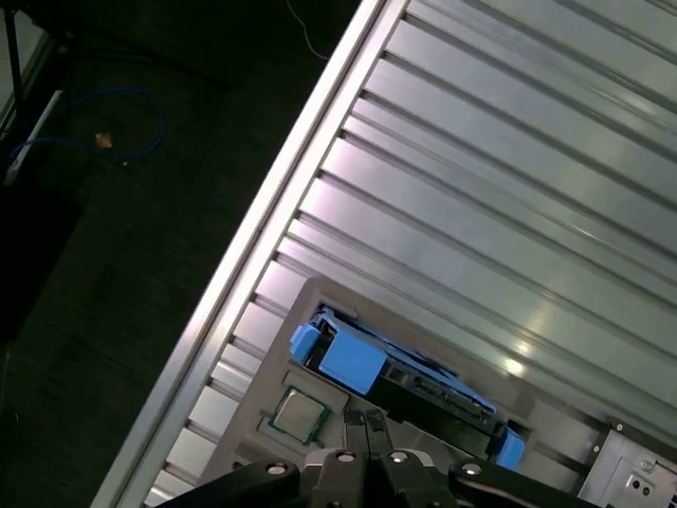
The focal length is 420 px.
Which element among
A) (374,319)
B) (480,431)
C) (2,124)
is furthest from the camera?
(2,124)

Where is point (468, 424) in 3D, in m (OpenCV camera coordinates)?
(0.062, 0.079, 0.199)

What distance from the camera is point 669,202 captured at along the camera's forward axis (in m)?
0.36

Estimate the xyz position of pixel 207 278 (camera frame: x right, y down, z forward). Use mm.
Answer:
(-364, 56, 1163)

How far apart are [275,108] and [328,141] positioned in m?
0.91

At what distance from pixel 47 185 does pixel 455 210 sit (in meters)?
1.24

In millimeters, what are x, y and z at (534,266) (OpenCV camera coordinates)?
(168, 6, 356)

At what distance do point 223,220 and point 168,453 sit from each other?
0.89 m

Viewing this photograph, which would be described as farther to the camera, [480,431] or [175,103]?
[175,103]

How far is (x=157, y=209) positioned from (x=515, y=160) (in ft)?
3.45

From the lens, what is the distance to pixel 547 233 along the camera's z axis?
1.172 feet

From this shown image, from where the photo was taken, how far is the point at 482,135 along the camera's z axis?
1.182 ft

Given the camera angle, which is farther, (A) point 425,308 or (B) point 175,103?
(B) point 175,103

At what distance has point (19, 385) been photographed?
1.15 meters

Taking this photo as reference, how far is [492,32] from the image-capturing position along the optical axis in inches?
14.27

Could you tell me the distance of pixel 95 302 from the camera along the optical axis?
3.797 ft

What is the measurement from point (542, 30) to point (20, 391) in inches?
56.47

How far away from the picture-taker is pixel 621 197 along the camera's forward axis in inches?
14.12

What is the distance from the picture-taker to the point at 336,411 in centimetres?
33.3

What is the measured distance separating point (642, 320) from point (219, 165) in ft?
3.50

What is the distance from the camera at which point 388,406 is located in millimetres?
197

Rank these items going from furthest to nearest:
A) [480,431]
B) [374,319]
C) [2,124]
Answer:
[2,124] → [374,319] → [480,431]

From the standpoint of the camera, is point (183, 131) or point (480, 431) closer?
point (480, 431)
